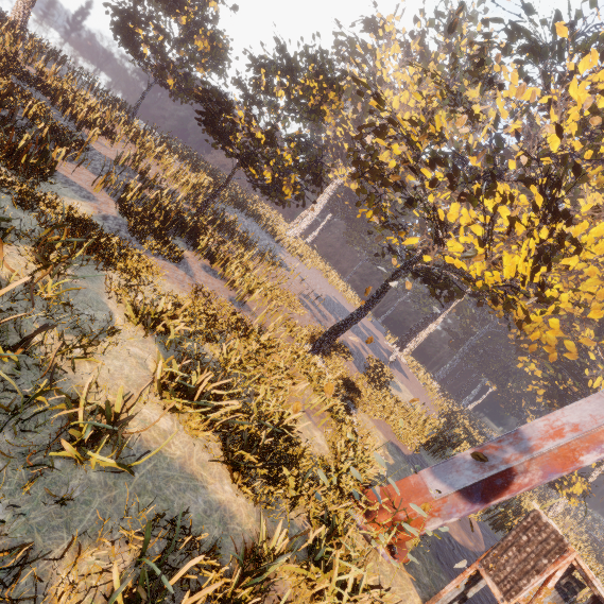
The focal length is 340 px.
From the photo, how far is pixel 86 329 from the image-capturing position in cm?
689

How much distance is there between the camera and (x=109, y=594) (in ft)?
12.8

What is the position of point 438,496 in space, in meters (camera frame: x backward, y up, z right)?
(-9.98, -5.80, 4.07)

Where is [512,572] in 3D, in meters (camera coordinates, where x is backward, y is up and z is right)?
(-7.94, -6.45, 5.00)

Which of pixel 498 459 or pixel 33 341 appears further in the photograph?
pixel 498 459

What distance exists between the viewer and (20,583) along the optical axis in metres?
3.57

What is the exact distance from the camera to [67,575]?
3.87 meters

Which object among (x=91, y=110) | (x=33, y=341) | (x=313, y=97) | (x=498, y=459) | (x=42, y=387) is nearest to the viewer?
(x=42, y=387)

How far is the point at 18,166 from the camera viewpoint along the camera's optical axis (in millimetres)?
11274

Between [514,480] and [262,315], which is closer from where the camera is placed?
[514,480]

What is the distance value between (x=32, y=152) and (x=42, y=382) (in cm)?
1028

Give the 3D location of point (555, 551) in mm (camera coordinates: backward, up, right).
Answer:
(-7615, -5688, 5768)

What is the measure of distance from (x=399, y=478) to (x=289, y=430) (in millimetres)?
7004

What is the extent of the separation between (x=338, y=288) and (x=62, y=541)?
45.2 m

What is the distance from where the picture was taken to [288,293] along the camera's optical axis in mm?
22361

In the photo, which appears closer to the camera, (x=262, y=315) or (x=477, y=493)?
(x=477, y=493)

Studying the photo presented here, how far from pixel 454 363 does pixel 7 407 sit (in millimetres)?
57552

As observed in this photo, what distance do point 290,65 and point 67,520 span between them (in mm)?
20443

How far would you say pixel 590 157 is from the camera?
14.7m

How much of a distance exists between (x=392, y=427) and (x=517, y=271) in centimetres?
1061

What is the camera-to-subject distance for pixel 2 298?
6158 millimetres

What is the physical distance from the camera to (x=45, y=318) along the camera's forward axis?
22.7 ft

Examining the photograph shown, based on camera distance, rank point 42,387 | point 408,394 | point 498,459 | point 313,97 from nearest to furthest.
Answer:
point 42,387
point 498,459
point 313,97
point 408,394
